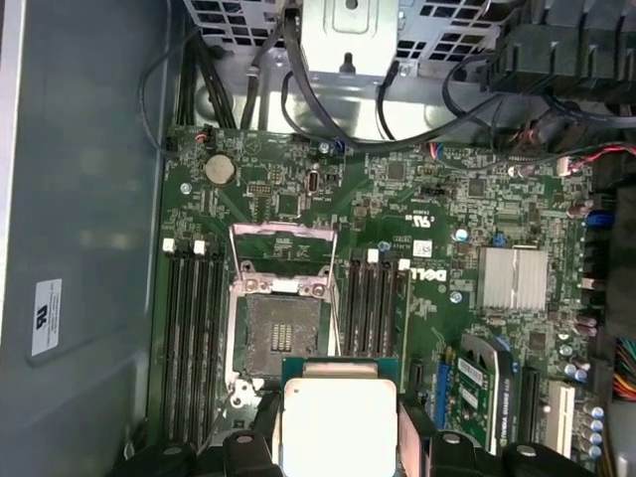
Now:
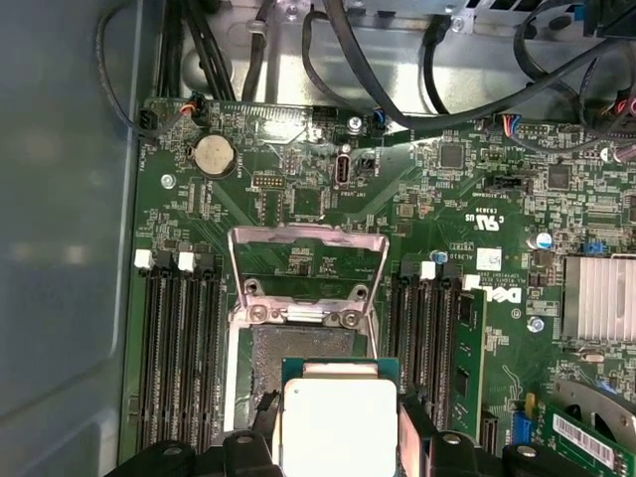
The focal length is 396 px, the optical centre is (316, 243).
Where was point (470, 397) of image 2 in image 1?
[400, 346]
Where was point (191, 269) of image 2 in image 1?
[202, 253]
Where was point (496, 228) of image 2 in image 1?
[428, 225]
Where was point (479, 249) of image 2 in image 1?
[415, 241]
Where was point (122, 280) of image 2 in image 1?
[152, 260]
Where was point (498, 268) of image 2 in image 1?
[429, 255]
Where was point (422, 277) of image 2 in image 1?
[369, 260]
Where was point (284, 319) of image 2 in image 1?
[270, 290]
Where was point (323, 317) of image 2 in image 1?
[298, 289]
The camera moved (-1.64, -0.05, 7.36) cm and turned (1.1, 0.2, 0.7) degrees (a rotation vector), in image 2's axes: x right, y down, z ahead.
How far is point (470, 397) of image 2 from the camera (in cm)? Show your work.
Match in image 1: (400, 346)
Lens distortion: small
Without the rotation = (400, 346) rotated by (-1.1, -0.2, -0.7) degrees = (400, 353)
Disparity in x = 400 - 470 = -70 px
Pixels from centre = 400 - 316 = 84 px
Depth = (focal length * move right - pixels from centre * move ahead) / disparity = (396 * (-1.64) - 84 * 7.36) / (-70) = (-649.44 - 618.24) / (-70) = -1267.68 / (-70) = 18.1 cm
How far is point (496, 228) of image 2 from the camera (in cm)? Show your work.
Match in image 1: (428, 225)
Lens distortion: small
Without the rotation = (428, 225) rotated by (-1.1, -0.2, -0.7) degrees = (426, 231)
Disparity in x = 426 - 496 = -70 px
Pixels from centre = 426 - 316 = 110 px
Depth = (focal length * move right - pixels from centre * move ahead) / disparity = (396 * (-1.64) - 110 * 7.36) / (-70) = (-649.44 - 809.6) / (-70) = -1459.04 / (-70) = 20.8 cm
